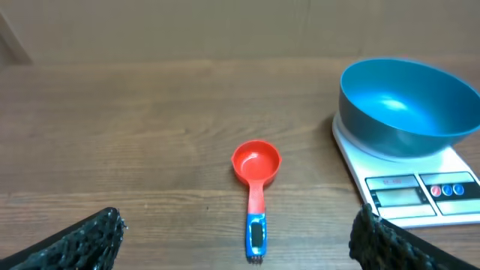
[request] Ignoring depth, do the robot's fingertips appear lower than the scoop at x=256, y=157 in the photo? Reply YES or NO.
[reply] YES.
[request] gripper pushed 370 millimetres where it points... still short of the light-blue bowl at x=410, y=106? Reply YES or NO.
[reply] NO.
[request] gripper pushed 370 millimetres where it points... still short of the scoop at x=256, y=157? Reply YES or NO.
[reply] NO.
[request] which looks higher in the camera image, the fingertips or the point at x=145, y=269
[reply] The fingertips.
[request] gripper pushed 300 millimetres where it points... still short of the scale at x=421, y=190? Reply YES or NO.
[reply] NO.
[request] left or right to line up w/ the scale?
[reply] Right.
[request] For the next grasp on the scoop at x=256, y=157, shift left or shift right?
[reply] Right.
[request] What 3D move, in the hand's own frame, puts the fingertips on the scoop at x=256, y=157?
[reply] Right: 22 millimetres, down: 111 millimetres, forward: 230 millimetres.
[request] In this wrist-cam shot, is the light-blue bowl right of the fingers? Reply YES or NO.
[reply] YES.
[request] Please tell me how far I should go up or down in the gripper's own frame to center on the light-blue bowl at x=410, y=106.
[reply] Down: 52 millimetres.
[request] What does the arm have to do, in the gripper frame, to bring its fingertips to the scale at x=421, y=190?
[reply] Right: 227 millimetres, down: 123 millimetres, forward: 171 millimetres.
